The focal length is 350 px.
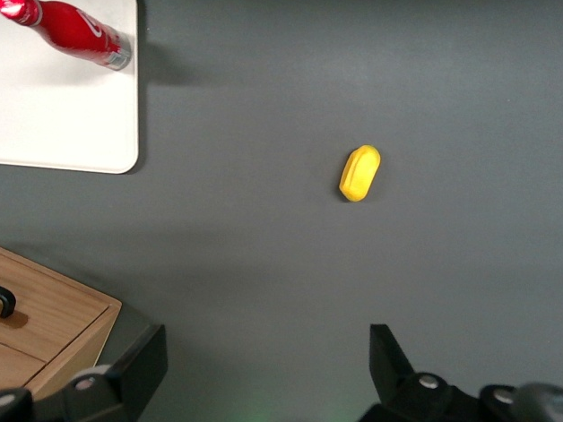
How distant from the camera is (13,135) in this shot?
0.511 metres

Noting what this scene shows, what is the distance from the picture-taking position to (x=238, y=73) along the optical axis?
0.493 m

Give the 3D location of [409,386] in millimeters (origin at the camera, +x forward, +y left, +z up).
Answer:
(93, -35, -48)

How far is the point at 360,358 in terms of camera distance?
59.9cm

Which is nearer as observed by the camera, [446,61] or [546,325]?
[446,61]

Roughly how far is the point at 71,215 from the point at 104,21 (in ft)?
0.947

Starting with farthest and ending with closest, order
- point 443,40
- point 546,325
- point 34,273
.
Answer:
point 546,325 → point 34,273 → point 443,40

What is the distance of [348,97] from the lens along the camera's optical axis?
500 millimetres

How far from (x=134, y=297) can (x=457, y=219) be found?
540 millimetres

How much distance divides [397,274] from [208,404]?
409mm

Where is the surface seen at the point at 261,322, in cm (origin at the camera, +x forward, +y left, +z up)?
(58.3, 3.4, -19.0)

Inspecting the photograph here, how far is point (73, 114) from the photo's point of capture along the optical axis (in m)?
0.504

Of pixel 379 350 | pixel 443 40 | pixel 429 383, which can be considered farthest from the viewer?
pixel 443 40

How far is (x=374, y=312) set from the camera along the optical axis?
57.9 cm

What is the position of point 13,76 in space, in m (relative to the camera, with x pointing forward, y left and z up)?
(0.494, 0.381, 0.192)

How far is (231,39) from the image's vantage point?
1.584ft

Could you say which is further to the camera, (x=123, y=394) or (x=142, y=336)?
(x=142, y=336)

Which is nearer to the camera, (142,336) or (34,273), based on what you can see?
(142,336)

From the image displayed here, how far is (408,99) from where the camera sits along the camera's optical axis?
0.501m

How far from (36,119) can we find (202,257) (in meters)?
0.316

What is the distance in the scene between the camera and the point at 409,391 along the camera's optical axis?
0.296 ft

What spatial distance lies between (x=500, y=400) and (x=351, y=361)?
56.2 cm

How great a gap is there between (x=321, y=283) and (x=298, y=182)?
172 millimetres
